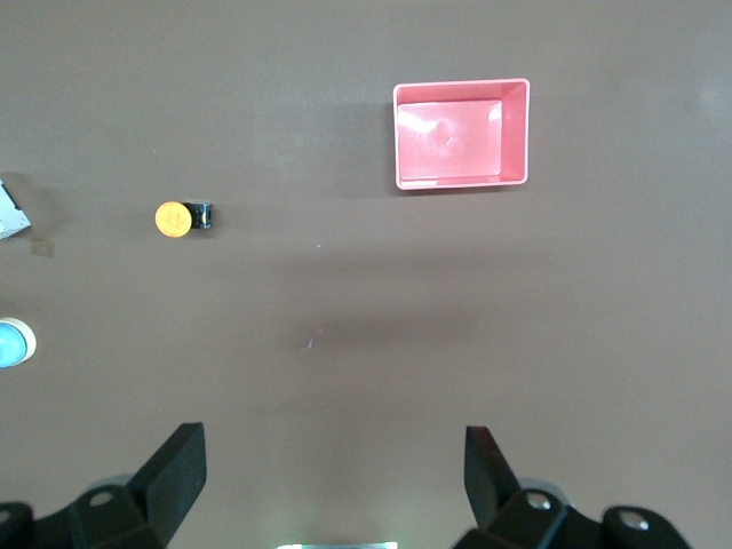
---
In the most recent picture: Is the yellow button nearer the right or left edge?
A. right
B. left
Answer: B
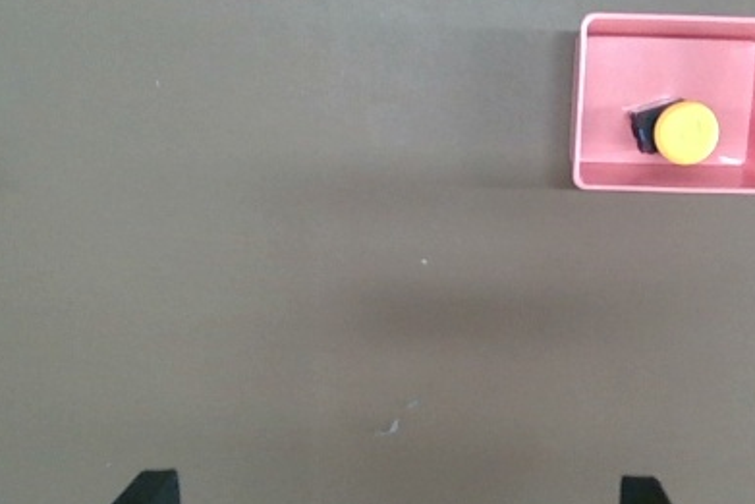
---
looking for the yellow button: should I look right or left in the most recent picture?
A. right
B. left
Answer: A
